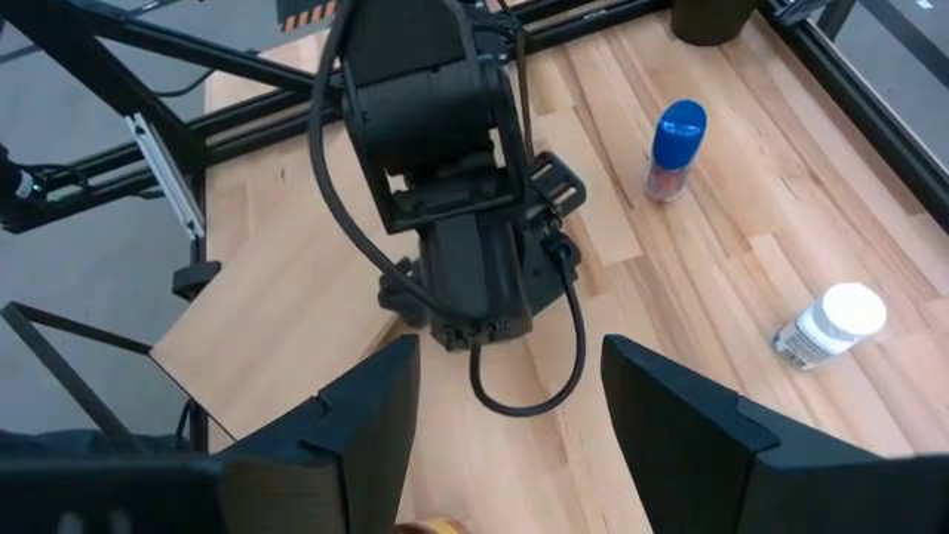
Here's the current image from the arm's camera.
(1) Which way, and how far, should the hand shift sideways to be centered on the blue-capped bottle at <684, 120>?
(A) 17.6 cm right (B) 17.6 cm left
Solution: A
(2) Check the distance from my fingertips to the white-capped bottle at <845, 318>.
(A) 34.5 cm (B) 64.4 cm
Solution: A
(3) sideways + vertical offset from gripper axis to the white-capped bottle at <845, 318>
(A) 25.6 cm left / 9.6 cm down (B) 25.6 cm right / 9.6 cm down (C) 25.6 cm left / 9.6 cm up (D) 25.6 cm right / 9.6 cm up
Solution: B
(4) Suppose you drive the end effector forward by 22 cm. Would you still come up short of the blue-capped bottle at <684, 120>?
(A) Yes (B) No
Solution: A
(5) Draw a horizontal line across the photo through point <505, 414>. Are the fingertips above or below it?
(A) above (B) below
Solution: A
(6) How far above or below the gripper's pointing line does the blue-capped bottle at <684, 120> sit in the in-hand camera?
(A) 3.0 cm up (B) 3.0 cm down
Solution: A
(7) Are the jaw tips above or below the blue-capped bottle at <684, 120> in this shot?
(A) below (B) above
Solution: A
